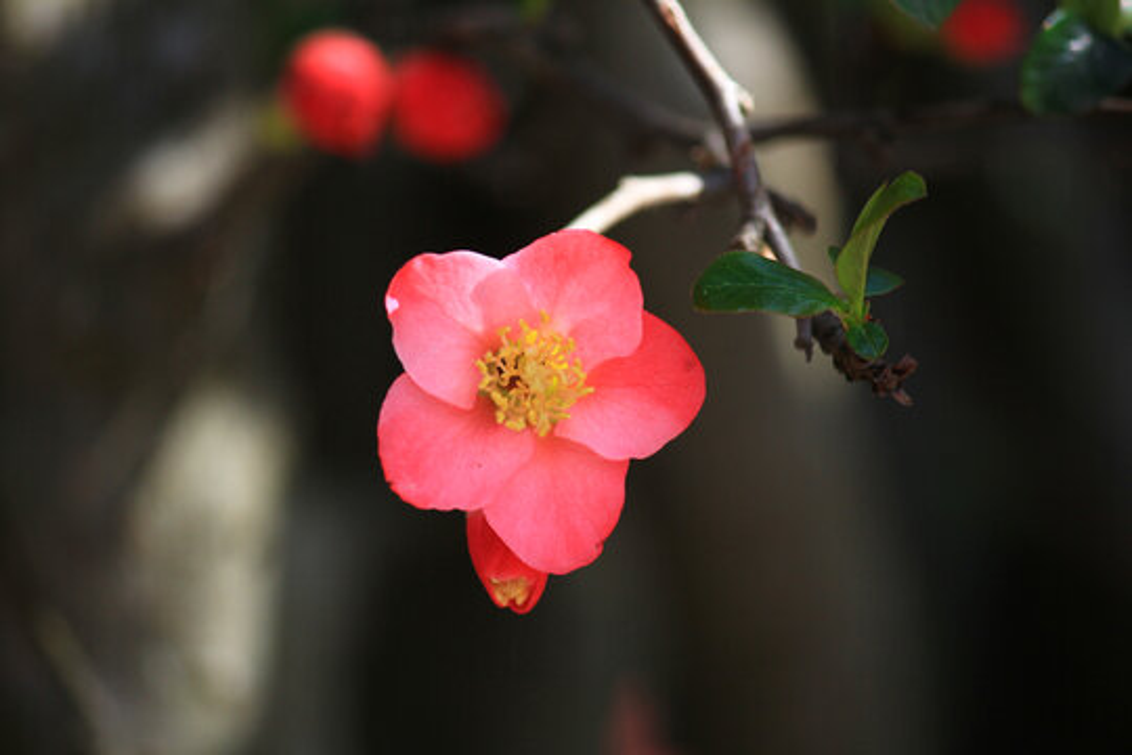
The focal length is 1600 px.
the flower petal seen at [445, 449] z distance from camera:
19 centimeters
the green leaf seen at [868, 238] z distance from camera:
19 centimeters
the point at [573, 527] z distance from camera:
19 centimeters
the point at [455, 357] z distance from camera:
20 centimeters
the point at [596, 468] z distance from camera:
20 centimeters
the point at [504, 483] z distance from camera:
20 centimeters
